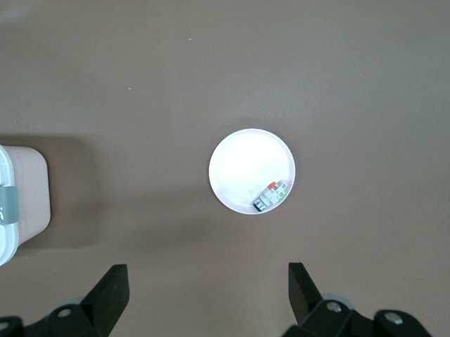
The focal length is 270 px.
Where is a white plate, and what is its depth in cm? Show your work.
Position in the image: (252, 158)
Opposite edges: (209, 171), (294, 171)
Span in the image = 294 - 209 = 85 px
Real span: about 18.4 cm
Depth = focal length * real span / span in the image = 270 * 18.4 / 85 = 58.4 cm
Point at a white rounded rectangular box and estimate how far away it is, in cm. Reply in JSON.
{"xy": [24, 173], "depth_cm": 50.7}
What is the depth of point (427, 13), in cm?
55.6
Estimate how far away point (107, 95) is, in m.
0.587
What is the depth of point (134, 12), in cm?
56.8
